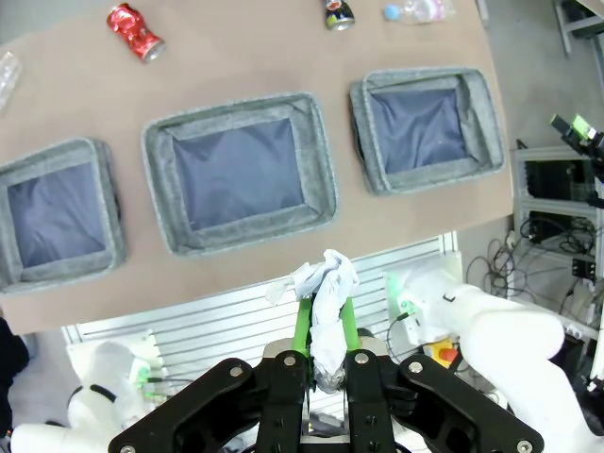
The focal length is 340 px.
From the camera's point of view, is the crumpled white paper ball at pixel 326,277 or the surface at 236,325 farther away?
the surface at 236,325
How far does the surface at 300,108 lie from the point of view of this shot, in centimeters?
about 56.6 centimeters
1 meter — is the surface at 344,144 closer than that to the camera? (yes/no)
yes
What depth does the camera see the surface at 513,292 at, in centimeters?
about 191.3 centimeters
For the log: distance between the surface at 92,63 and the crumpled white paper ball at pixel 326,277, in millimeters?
about 624 millimeters
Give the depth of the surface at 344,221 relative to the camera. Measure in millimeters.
about 645 millimeters
